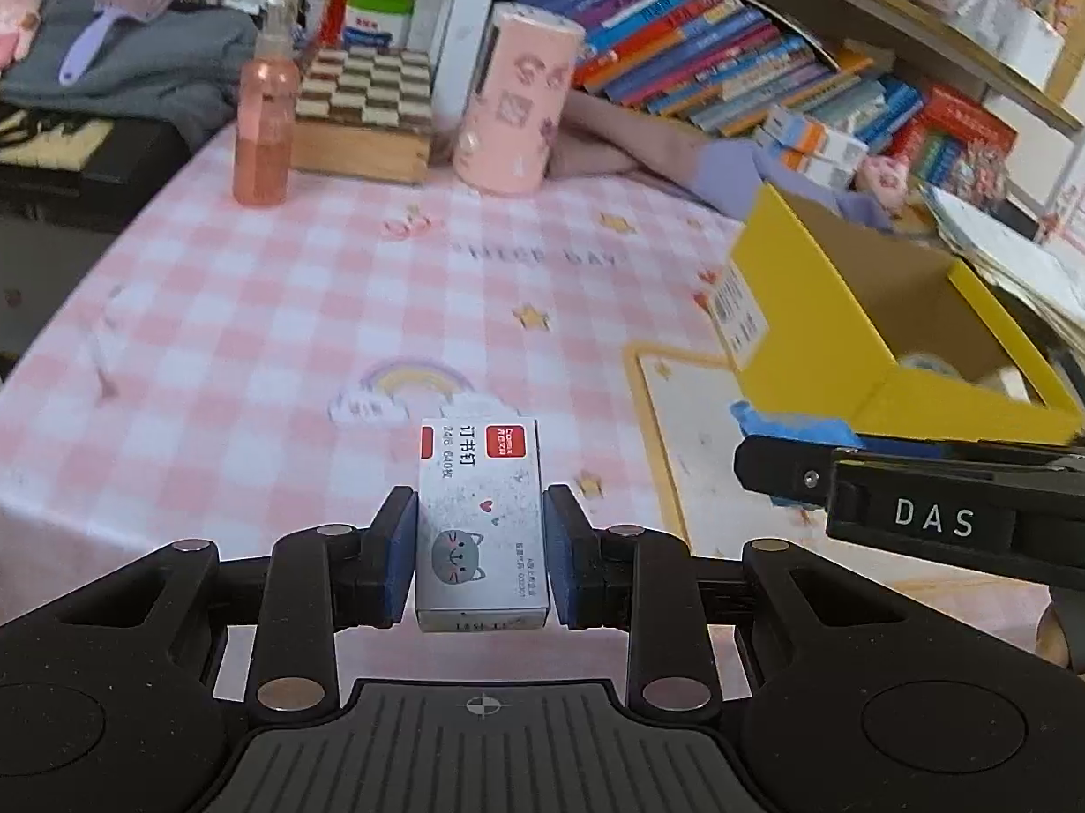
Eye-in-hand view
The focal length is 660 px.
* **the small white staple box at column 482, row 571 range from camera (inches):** 5
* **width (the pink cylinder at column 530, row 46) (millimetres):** 79
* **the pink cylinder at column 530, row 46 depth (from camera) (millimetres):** 513
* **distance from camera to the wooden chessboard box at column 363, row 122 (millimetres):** 537
